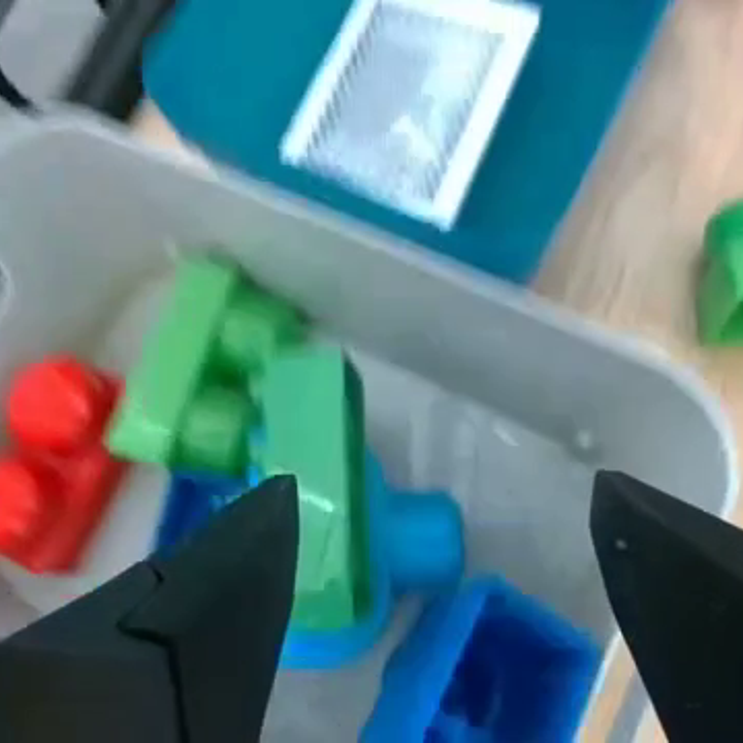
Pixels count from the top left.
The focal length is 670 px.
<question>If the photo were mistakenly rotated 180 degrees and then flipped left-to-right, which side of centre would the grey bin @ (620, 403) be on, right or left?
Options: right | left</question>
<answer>right</answer>
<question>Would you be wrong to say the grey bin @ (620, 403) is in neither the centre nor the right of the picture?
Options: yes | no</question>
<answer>yes</answer>
